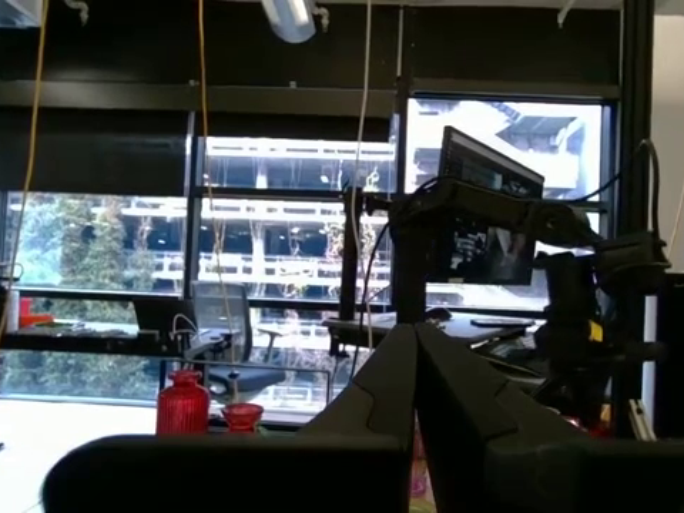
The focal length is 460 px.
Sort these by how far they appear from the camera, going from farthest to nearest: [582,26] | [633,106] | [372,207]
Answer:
[582,26] → [372,207] → [633,106]

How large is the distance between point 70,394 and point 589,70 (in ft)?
14.165

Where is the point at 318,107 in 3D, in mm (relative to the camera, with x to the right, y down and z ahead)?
(-158, -1031, 3214)

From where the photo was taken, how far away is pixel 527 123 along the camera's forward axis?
10.792ft

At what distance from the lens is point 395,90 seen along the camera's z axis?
3.241 meters

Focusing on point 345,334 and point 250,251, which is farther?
point 250,251

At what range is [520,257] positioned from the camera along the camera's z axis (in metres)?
1.415

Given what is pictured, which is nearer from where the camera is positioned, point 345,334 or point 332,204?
point 345,334

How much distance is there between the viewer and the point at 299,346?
10.729 ft

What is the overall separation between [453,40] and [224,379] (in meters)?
2.725

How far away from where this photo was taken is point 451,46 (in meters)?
3.230

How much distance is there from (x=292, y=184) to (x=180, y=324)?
1.410 meters

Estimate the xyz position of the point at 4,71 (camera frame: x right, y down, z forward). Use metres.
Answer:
(-2.327, -1.278, 3.310)

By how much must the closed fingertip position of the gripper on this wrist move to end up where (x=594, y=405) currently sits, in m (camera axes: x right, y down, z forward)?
(0.291, 0.161, 0.430)

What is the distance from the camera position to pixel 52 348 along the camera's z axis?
6.339 ft

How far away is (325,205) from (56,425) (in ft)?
7.237

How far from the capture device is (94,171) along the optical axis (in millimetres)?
3336

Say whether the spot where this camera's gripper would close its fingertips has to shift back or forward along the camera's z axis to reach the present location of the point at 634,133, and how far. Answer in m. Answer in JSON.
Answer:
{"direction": "forward", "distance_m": 0.552}

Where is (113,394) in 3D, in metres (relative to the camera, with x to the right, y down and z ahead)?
(-1.600, 0.965, 3.301)

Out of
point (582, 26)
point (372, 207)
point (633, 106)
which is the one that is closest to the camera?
point (633, 106)

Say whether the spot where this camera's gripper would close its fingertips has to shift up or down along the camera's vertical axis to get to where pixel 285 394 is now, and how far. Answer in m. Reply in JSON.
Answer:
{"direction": "down", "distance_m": 0.898}

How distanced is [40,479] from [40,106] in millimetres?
2464

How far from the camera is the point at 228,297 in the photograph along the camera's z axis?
10.724 ft

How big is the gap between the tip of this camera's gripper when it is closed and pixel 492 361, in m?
1.038

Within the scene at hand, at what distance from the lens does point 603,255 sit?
0.540 meters

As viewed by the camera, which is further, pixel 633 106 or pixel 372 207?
pixel 372 207

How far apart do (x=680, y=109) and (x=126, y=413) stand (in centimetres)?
431.4
